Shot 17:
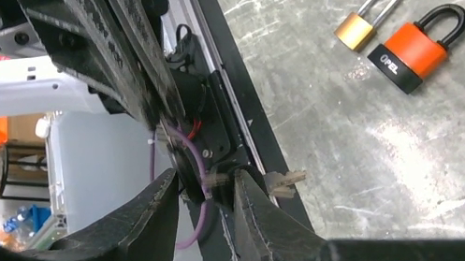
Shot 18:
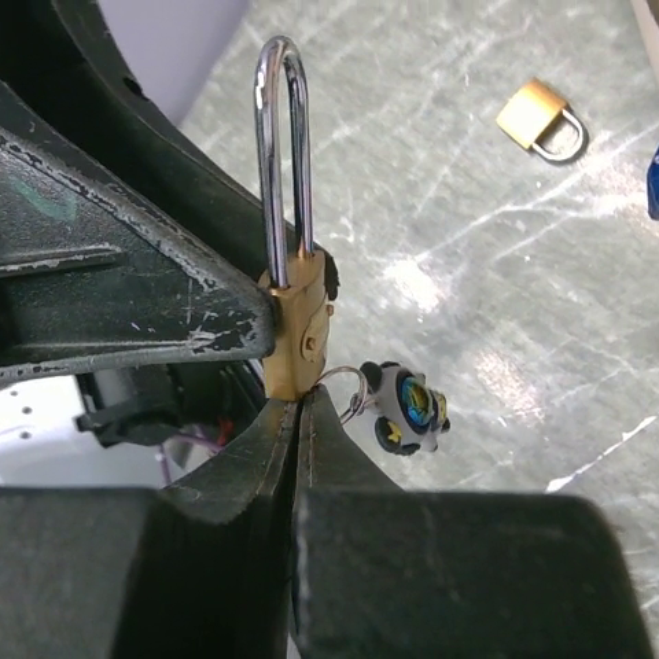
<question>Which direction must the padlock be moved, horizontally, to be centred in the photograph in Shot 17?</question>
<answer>left</answer>
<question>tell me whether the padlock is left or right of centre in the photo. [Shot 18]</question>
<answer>right</answer>
